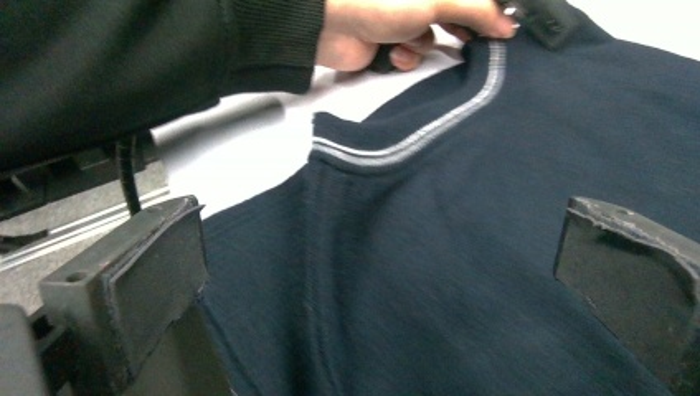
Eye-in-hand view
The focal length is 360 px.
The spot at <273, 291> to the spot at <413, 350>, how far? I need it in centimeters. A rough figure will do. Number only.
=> 6
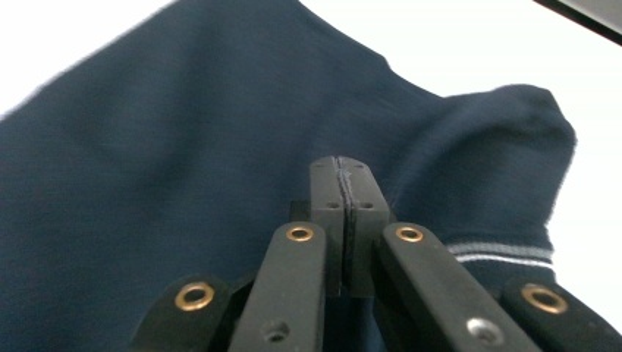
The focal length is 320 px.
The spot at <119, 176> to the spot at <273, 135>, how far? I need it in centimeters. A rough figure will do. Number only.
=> 7
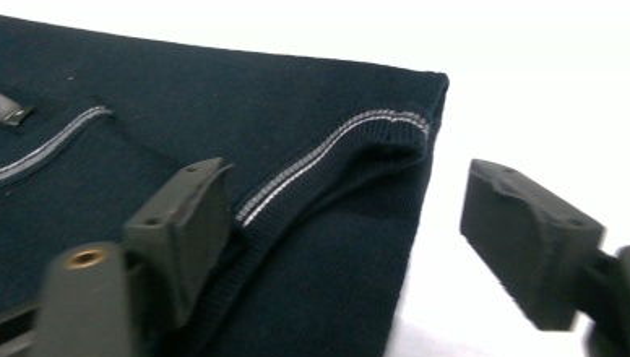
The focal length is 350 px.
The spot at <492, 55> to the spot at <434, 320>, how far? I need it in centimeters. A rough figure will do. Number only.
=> 19
